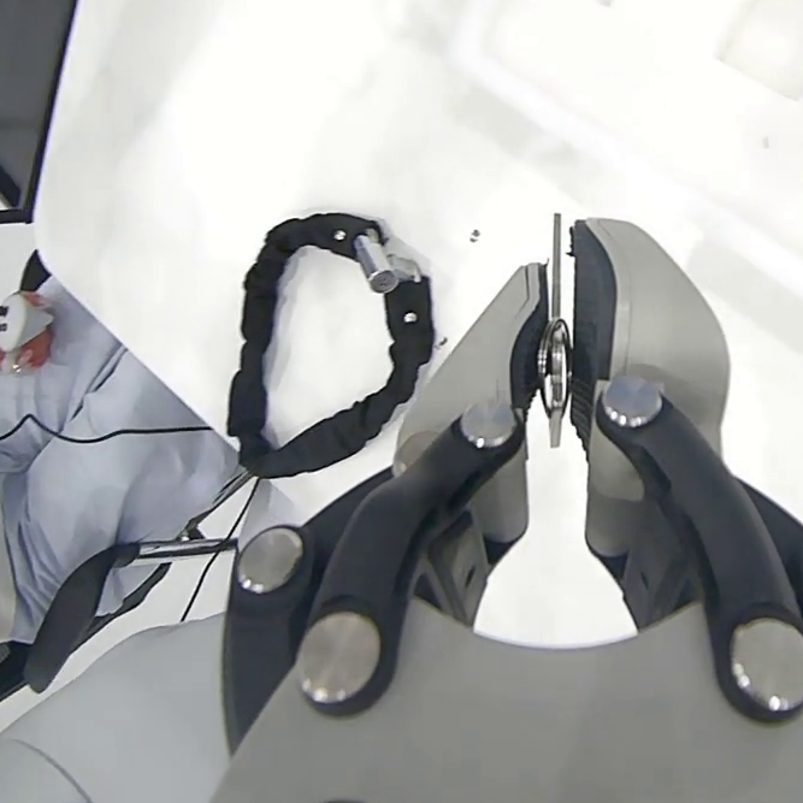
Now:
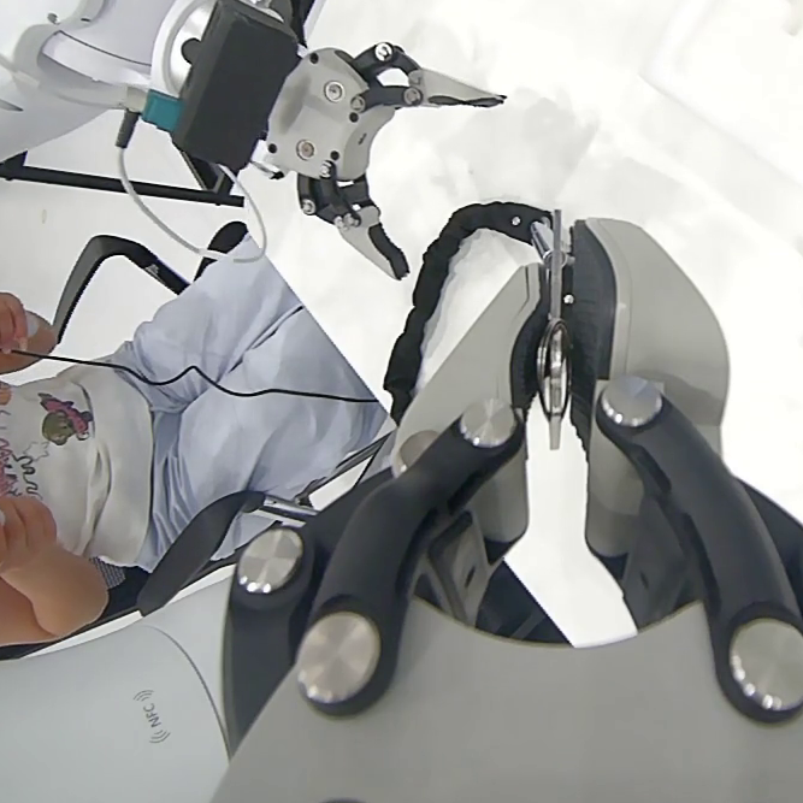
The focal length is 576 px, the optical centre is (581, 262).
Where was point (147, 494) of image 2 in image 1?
[6, 565]
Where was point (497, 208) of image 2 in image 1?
[317, 222]
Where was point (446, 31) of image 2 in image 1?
[227, 14]
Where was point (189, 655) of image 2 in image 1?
[58, 762]
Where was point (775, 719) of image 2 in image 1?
on the gripper
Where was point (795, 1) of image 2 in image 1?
out of view
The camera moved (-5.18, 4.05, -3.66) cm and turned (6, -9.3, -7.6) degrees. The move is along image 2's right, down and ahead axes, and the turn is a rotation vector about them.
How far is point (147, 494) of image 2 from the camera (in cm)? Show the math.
In image 1: (6, 565)
Lens distortion: too large to triangulate
Depth by eye: about 80.3 cm
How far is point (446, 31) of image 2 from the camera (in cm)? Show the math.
In image 1: (227, 14)
Lens distortion: too large to triangulate
Depth by eye: about 54.4 cm
